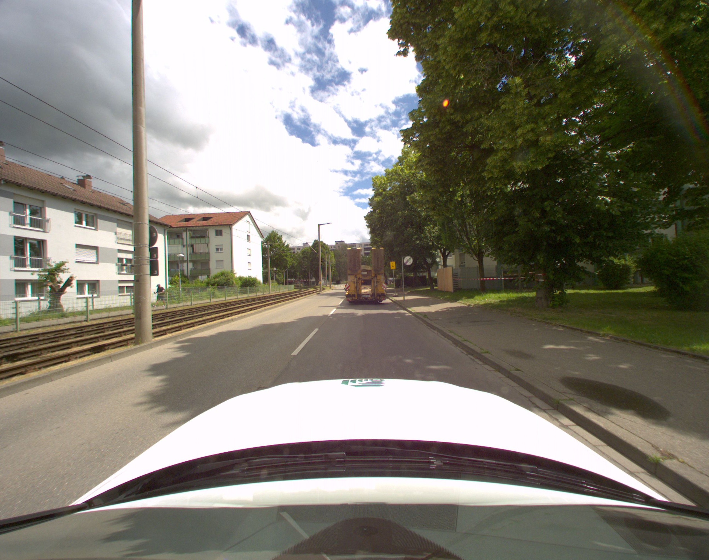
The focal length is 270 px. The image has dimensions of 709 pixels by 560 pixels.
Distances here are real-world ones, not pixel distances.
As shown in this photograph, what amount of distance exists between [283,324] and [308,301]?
10.2m

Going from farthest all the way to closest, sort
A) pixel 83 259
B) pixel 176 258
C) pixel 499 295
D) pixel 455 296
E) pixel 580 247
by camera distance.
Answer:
pixel 176 258 → pixel 83 259 → pixel 455 296 → pixel 499 295 → pixel 580 247

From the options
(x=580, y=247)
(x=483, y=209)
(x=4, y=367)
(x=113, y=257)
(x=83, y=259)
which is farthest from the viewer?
(x=113, y=257)

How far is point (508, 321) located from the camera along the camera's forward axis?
7979mm

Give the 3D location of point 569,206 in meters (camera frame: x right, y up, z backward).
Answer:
(6.35, 2.15, -8.03)

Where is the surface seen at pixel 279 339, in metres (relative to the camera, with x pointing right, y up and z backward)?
(-2.15, -1.61, -7.11)

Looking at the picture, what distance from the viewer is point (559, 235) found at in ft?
26.6

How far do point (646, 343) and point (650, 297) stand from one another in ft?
32.7

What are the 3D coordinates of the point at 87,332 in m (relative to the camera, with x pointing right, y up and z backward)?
(-9.71, -1.89, -9.48)

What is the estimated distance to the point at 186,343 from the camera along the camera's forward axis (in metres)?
6.77

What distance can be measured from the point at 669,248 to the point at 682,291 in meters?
1.37

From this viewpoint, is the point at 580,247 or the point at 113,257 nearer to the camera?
the point at 580,247

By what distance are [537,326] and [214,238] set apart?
165 feet

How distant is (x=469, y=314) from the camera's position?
990 centimetres

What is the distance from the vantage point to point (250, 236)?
177 feet

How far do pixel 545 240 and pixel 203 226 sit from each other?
5043 cm

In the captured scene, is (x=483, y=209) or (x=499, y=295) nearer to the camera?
(x=483, y=209)

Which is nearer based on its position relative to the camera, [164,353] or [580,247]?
[164,353]

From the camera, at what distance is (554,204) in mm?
7996

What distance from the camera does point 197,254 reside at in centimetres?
4593

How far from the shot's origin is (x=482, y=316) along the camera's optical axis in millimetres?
9186

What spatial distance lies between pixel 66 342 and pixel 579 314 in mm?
15954

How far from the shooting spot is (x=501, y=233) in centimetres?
893
